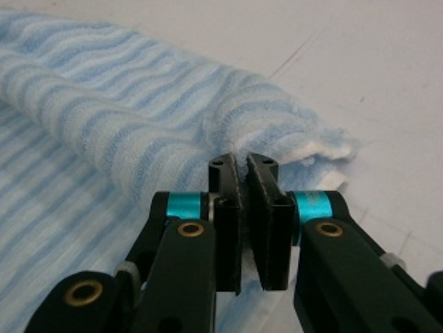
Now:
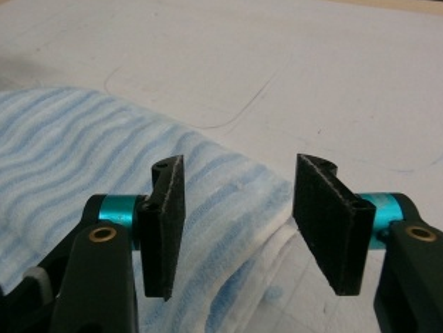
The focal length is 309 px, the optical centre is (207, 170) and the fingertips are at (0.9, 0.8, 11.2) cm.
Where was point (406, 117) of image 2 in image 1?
out of view
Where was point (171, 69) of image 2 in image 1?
[195, 27]
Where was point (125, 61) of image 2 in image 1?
[146, 18]
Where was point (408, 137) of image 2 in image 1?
out of view
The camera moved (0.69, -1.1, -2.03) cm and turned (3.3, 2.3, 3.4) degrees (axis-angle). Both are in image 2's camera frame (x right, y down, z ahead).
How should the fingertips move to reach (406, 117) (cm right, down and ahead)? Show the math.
Same point in image 1: out of view, so can't triangulate
Depth: about 21.4 cm
Right of the camera = (x - centre x) * depth / focal length = (406 - 207) * 21.4 / 309 = 13.8 cm
Down from the camera = (y - centre y) * depth / focal length = (117 - 170) * 21.4 / 309 = -3.7 cm
From the fingertips = (right, down, depth) - fingertips = (13.8, -3.7, 21.4) - (0.9, 0.8, 11.2) = (12.9, -4.5, 10.2) cm
Would the fingertips close on that exact spot? no
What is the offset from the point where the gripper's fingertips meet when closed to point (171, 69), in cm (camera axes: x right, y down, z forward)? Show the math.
Same point in image 1: (195, 27)
Lens distortion: small
Corrected for the turn = (195, 27) rotated by (-3.3, -2.3, -3.4) degrees = (175, 49)
Disparity in y = 49 - 69 = -20 px
Pixels from centre = 49 - 170 = -121 px
Depth = (focal length * move down - pixels from centre * move ahead) / disparity = (309 * (-1.1) - (-121) * (-2.03)) / (-20) = (-339.9 - 245.63) / (-20) = -585.53 / (-20) = 29.3 cm
Right of the camera = (x - centre x) * depth / focal length = (171 - 207) * 29.3 / 309 = -3.4 cm
Down from the camera = (y - centre y) * depth / focal length = (69 - 170) * 29.3 / 309 = -9.6 cm
From the fingertips = (right, down, depth) - fingertips = (-3.4, -9.6, 29.3) - (0.9, 0.8, 11.2) = (-4.3, -10.4, 18.1) cm
Would the fingertips close on that exact spot? no
